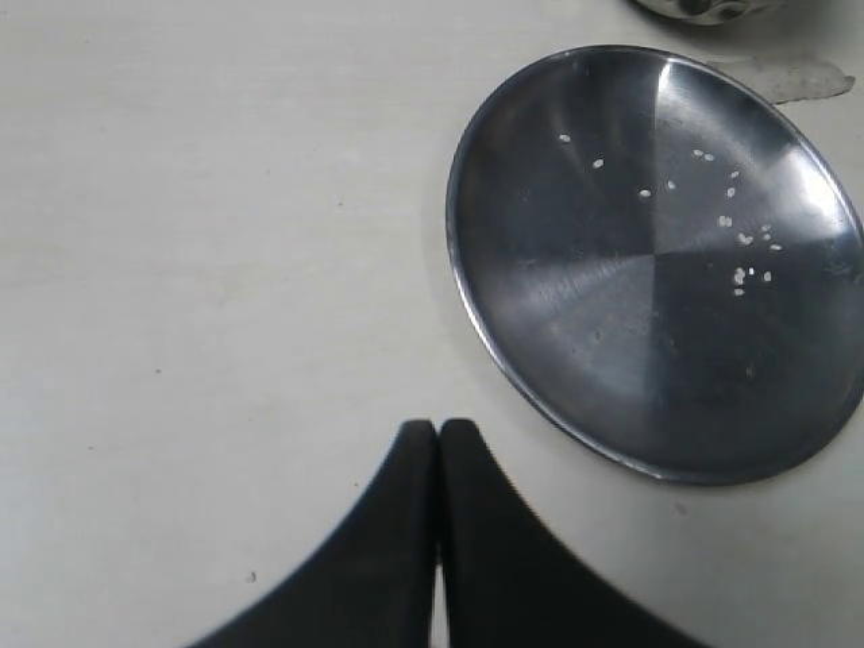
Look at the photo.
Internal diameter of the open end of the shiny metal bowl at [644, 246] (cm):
19.0 centimetres
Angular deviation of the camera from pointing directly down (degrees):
24 degrees
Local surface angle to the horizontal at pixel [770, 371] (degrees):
8 degrees
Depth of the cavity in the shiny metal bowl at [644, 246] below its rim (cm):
1.4 centimetres
